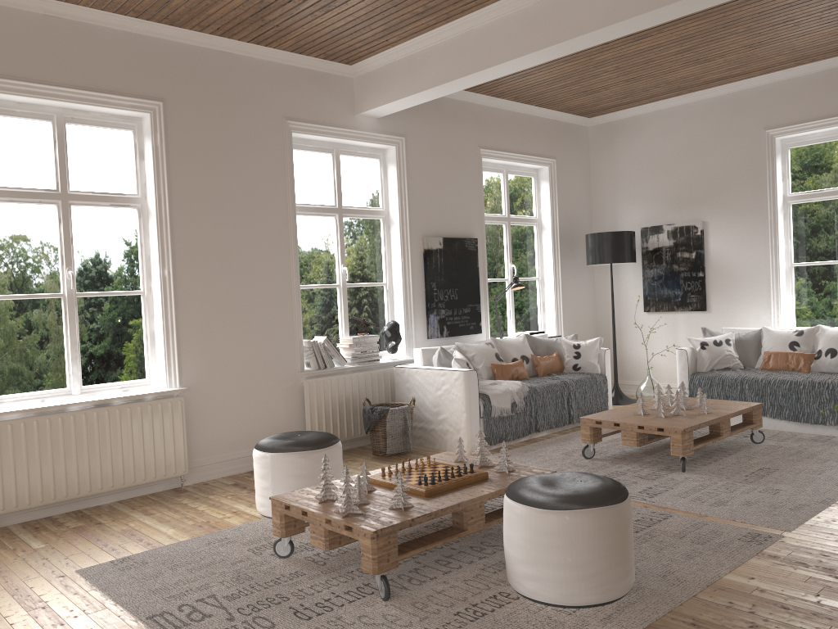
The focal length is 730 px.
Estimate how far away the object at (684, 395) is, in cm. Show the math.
Endpoints: (679, 384), (690, 409)
True size ~ 19.8 cm
Size in the image = sqrt((690 - 679)**2 + (409 - 384)**2) = 27 px
Distance = focal length * true size / size in the image = 730 * 19.8 / 27 = 535.3 cm
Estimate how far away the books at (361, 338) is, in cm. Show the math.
Endpoints: (340, 338), (379, 337)
True size ~ 32.5 cm
Size in the image = sqrt((379 - 340)**2 + (338 - 337)**2) = 39 px
Distance = focal length * true size / size in the image = 730 * 32.5 / 39 = 608.3 cm
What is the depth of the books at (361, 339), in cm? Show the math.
Endpoints: (339, 340), (379, 338)
True size ~ 33.1 cm
Size in the image = sqrt((379 - 339)**2 + (340 - 338)**2) = 40 px
Distance = focal length * true size / size in the image = 730 * 33.1 / 40 = 604.1 cm
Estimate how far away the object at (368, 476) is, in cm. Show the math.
Endpoints: (362, 465), (372, 492)
True size ~ 13.8 cm
Size in the image = sqrt((372 - 362)**2 + (492 - 465)**2) = 29 px
Distance = focal length * true size / size in the image = 730 * 13.8 / 29 = 347.4 cm
